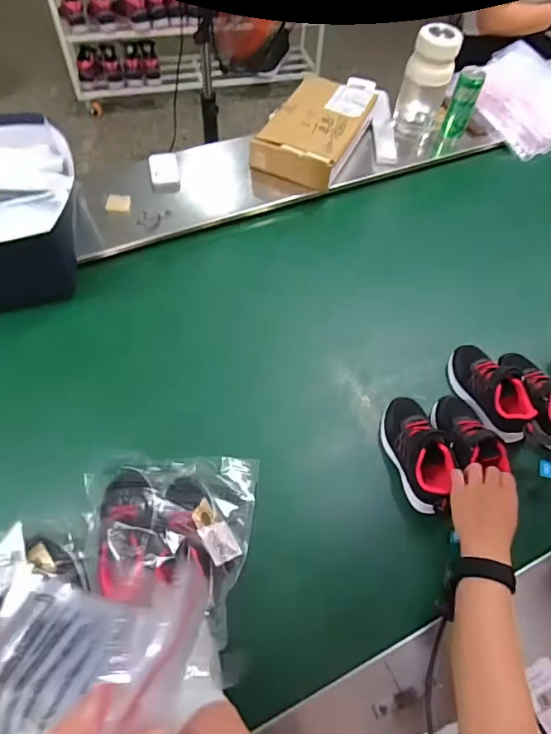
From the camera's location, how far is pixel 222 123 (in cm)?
231.7

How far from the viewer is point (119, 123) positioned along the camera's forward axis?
2161 millimetres

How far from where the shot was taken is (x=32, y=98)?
2.15 m

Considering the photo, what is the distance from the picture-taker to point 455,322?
1.03 metres

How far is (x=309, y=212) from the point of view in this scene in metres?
1.03

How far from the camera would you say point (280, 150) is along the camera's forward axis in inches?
37.17

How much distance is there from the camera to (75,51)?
1.96 metres

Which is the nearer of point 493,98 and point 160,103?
point 493,98

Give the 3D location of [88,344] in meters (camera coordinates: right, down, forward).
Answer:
(-0.376, -0.046, 0.954)

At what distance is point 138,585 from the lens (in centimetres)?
52.2

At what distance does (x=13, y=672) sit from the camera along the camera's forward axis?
17.86 inches

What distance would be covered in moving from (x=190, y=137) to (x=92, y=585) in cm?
198.8

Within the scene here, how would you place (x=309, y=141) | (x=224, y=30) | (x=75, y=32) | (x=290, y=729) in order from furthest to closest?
(x=75, y=32) > (x=224, y=30) > (x=309, y=141) > (x=290, y=729)

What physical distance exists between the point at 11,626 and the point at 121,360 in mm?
567

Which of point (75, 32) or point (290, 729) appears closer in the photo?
point (290, 729)

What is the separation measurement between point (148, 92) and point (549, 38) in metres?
1.61

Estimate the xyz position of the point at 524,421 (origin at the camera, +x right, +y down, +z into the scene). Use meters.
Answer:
(0.369, 0.081, 0.700)

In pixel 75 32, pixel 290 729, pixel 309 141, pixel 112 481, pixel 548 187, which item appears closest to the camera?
pixel 290 729

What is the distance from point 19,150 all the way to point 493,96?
106.1cm

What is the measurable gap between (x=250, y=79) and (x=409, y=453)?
7.200ft

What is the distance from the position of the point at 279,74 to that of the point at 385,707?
2565mm

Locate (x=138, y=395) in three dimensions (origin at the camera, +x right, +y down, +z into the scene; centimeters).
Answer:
(-29.3, 6.1, 101.4)

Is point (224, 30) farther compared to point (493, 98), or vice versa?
point (224, 30)
